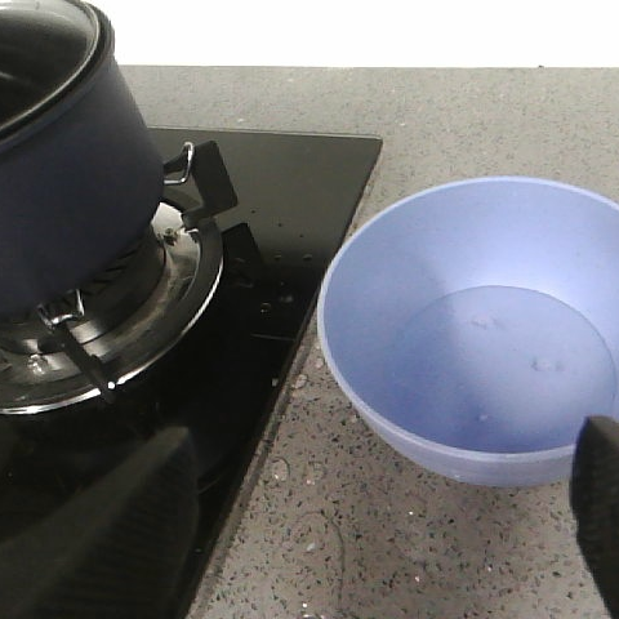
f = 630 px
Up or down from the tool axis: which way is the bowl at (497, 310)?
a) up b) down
b
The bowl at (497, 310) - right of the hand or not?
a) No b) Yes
b
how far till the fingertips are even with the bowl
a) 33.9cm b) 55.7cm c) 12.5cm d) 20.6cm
d
